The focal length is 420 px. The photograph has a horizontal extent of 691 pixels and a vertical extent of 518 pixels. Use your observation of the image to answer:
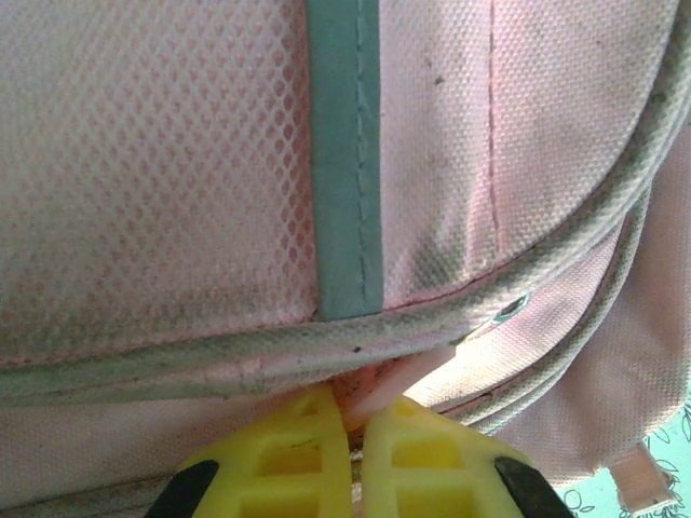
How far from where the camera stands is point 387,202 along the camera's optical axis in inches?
2.61

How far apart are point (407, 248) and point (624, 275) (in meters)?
0.060

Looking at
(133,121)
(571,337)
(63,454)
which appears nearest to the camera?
(133,121)

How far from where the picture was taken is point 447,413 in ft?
0.317

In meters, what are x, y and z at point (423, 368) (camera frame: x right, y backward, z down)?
(0.013, -0.075, 0.019)

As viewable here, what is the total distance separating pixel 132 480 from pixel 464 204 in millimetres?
84

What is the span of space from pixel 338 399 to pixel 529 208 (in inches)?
2.00

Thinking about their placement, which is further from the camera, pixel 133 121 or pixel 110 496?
pixel 110 496

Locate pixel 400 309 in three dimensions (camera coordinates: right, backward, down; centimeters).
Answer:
(0.9, -7.1, 0.8)

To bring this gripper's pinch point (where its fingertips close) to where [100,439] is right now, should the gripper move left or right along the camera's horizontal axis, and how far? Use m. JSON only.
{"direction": "left", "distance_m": 0.048}

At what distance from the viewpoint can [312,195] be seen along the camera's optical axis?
64 millimetres

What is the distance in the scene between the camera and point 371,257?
2.66 inches

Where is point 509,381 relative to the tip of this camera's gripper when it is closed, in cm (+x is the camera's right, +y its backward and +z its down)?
(3.6, -0.5, -0.6)

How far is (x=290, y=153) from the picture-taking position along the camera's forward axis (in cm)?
6.2

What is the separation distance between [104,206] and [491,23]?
0.212ft

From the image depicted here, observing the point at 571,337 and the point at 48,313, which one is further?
the point at 571,337

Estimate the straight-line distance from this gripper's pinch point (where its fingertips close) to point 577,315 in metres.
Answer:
0.055

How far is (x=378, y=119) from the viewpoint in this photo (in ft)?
0.204

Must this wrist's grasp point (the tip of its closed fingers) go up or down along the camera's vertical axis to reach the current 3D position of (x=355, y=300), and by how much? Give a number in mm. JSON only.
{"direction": "up", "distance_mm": 28}

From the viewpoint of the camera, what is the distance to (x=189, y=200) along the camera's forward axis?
0.204 feet

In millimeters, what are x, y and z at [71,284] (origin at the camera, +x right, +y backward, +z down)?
(-42, -62, 4)

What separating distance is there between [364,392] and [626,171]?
6.0cm

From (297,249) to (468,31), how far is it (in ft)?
0.139

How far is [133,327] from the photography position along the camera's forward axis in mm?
66

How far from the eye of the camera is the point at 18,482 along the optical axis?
0.079 metres

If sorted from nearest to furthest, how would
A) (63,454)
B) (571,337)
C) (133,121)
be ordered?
(133,121) < (63,454) < (571,337)

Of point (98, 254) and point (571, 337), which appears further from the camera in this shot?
point (571, 337)
